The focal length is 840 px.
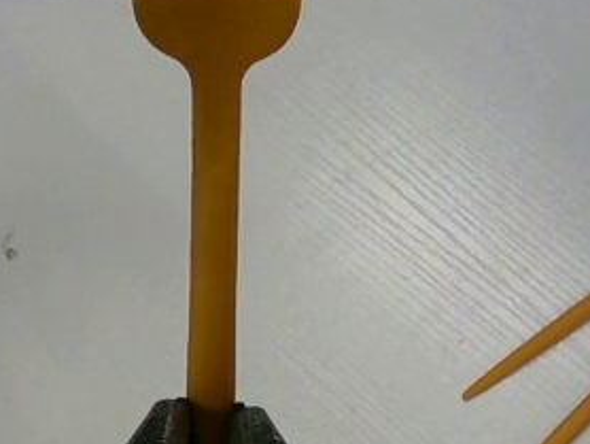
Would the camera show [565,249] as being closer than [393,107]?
Yes

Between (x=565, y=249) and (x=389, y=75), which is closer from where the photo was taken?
(x=565, y=249)

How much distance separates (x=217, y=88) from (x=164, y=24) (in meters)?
0.012

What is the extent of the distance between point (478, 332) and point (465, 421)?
0.043 metres

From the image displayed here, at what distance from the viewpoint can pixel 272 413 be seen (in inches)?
15.92

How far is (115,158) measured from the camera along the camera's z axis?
1.578ft

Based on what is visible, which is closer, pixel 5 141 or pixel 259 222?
pixel 259 222

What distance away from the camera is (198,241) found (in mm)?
131

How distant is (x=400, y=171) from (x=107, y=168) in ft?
0.545

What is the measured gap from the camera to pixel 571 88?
0.440 m

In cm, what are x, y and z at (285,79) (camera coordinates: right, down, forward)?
(-0.6, -7.8, 47.7)

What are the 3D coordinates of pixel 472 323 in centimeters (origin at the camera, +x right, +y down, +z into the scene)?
(8.3, 4.9, 40.2)

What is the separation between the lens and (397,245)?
425 mm

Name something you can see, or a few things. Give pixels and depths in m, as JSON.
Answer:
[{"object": "orange fork", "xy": [217, 160], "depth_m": 0.125}]

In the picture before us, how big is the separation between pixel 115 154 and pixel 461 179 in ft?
0.635

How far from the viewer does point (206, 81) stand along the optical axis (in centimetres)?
12.1

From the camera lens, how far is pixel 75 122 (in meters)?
0.497

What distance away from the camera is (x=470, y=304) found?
406 mm
